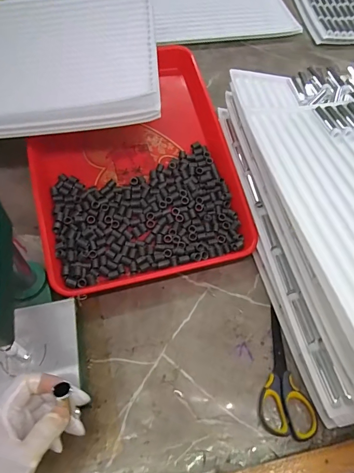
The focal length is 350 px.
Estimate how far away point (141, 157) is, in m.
0.540
